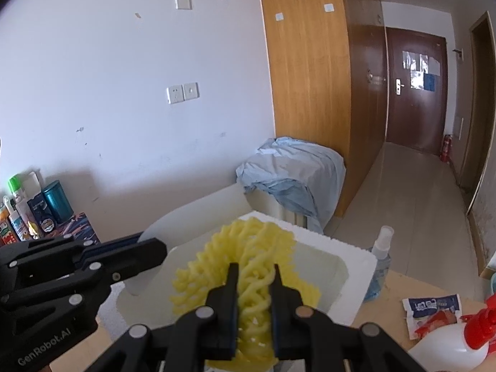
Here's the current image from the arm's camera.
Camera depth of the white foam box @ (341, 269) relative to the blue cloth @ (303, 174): closer.
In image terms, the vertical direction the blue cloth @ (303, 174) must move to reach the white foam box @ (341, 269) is down.
